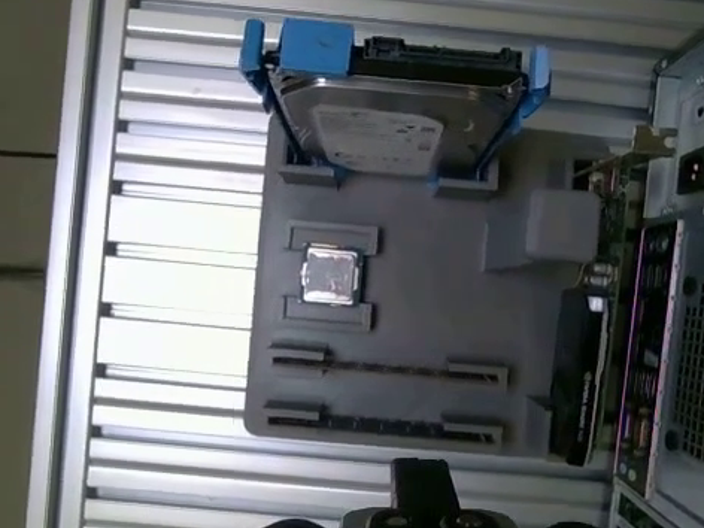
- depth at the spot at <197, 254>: 15.1 inches
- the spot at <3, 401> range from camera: 45.9 inches
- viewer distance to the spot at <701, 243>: 11.6 inches
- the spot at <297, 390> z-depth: 14.4 inches
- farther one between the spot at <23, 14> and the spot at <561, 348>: the spot at <23, 14>
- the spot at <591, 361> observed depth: 11.5 inches
